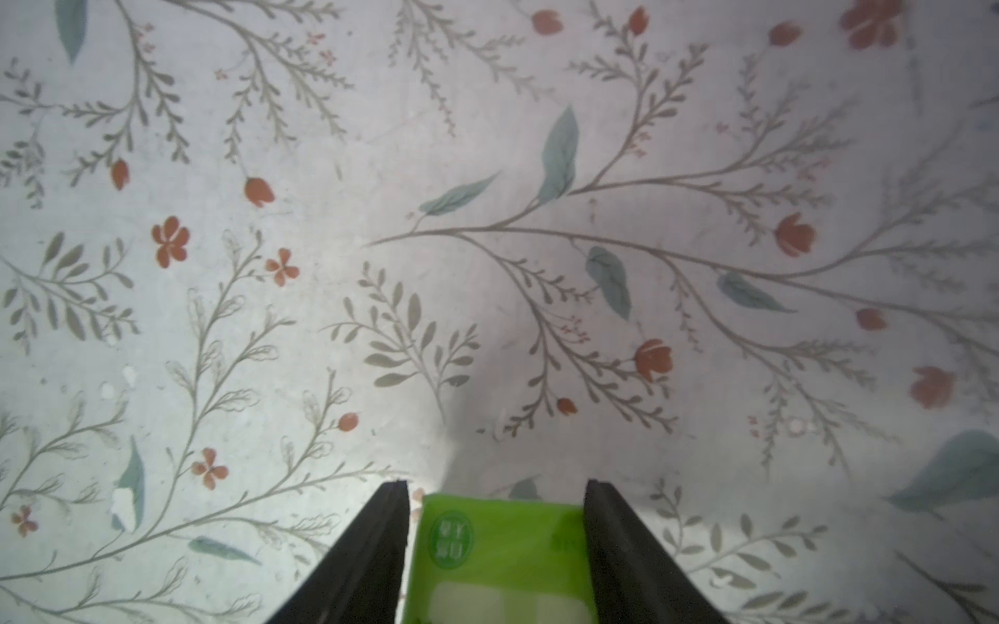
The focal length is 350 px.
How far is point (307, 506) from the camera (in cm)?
12.5
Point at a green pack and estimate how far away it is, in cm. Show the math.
Location: (501, 564)
Edge pixels: (413, 559), (587, 559)
Apparent size = 587 - 413 = 174 px
Actual size: about 4.3 cm
Distance from the camera = focal length * actual size / apparent size = 350 * 4.3 / 174 = 8.6 cm
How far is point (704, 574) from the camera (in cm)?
11.0
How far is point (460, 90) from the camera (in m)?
0.12
